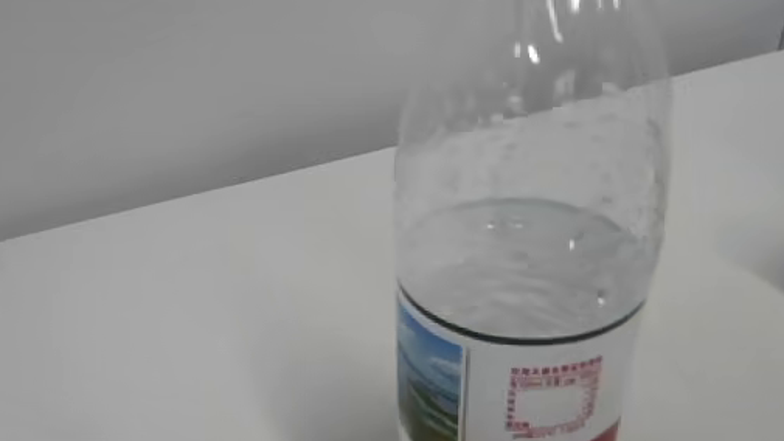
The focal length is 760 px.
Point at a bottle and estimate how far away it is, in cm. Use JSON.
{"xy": [482, 224], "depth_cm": 15.7}
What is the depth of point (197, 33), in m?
0.459
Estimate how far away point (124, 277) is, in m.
0.409
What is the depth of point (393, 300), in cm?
39.2
